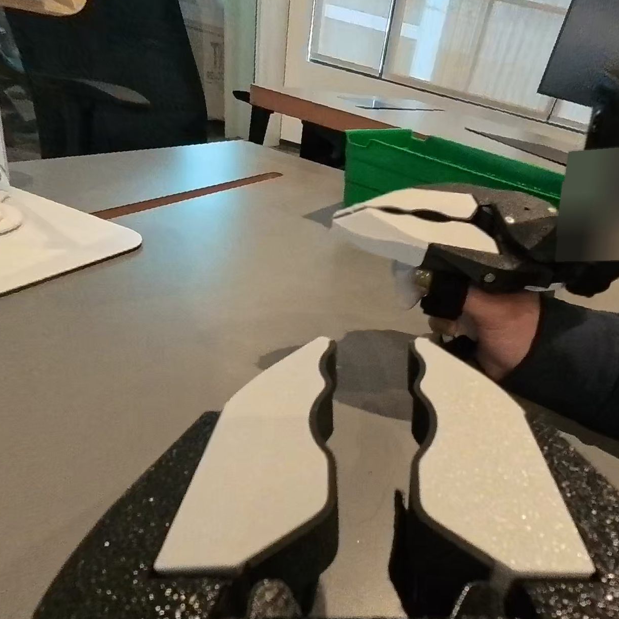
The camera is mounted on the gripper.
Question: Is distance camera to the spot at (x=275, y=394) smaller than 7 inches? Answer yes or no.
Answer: Yes

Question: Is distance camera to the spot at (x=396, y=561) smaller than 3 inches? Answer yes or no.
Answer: No

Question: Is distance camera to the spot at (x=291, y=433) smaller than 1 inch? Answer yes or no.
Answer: No

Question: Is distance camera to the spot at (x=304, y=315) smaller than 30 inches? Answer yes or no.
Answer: Yes

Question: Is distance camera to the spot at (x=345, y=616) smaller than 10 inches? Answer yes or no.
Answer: Yes

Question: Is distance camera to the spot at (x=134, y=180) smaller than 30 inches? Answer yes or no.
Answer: Yes

